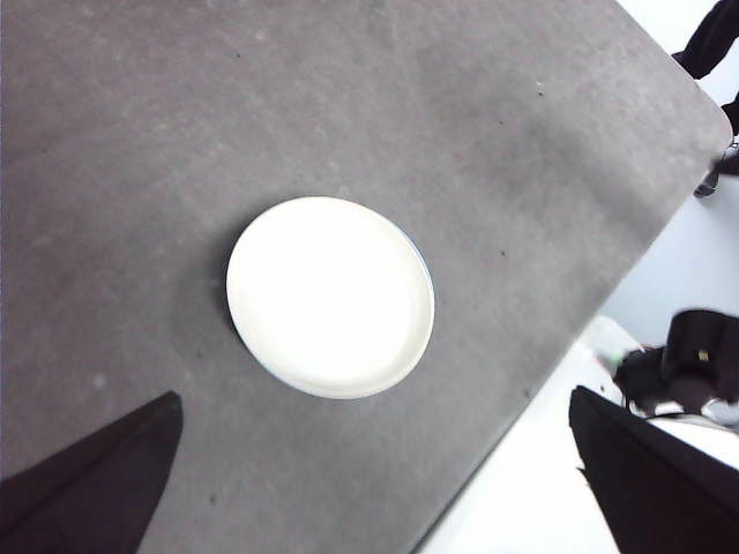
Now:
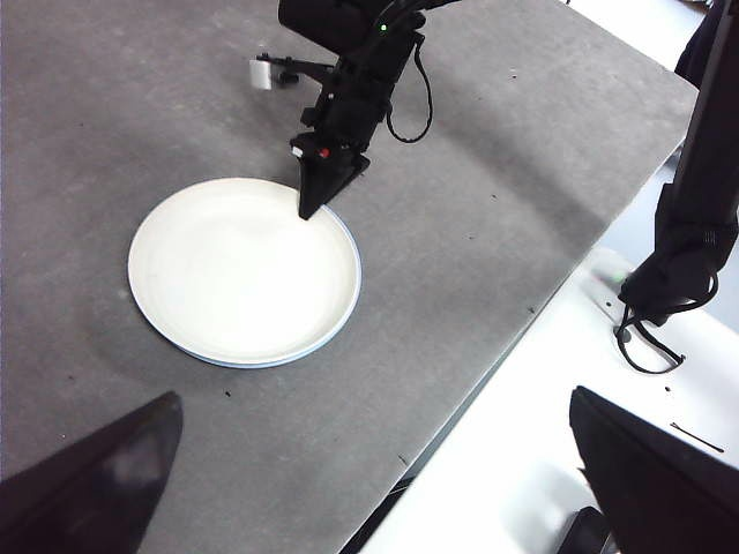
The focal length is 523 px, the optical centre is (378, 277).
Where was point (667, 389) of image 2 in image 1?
hidden
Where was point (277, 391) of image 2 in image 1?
[266, 495]
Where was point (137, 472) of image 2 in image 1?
on the gripper
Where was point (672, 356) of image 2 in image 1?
hidden
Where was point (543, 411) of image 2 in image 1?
[525, 508]
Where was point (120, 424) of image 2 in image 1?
on the gripper
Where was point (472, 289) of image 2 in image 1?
[471, 369]
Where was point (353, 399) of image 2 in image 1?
[342, 502]
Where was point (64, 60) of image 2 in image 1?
[25, 54]
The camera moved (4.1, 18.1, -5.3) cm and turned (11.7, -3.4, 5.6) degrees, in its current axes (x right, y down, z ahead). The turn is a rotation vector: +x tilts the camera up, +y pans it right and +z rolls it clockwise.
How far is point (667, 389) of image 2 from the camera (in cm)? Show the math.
In image 1: hidden, so can't triangulate
Estimated depth ≈ 54.8 cm
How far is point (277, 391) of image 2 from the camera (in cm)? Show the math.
In image 1: (266, 495)
Lens distortion: small
Without the rotation = (266, 495) rotated by (-11.7, 3.4, -5.6) degrees = (316, 641)
Parallax in y = 641 - 391 = 250 px
Pixels from centre = 641 - 277 = 364 px
Depth = (focal length · move down - pixels from centre · move ahead) / parallax = (523 · 18.1 - 364 · (-5.3)) / 250 = (9466.3 - (-1929.2)) / 250 = 11395.5 / 250 = 45.6 cm
